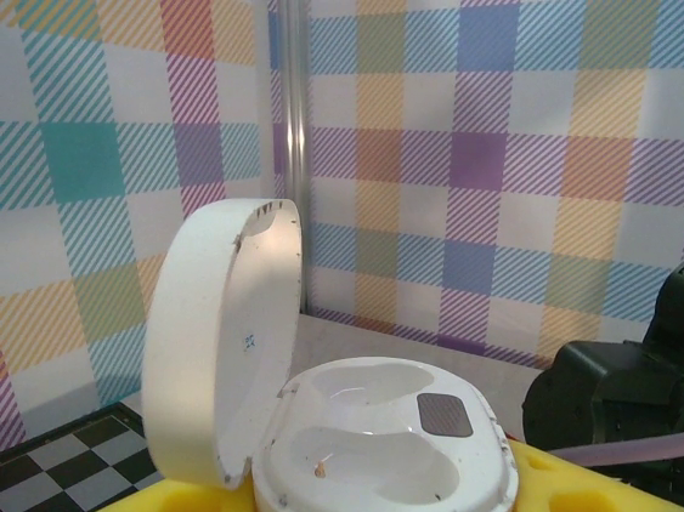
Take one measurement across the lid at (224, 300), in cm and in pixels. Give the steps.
Physical span ≈ 3.9 cm
Edges: (202, 483), (237, 199)
Span in pixels = √((237 - 202)² + (483 - 199)²) = 286 px
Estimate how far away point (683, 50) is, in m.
0.60
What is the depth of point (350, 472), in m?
0.07
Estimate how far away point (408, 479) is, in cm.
6.4
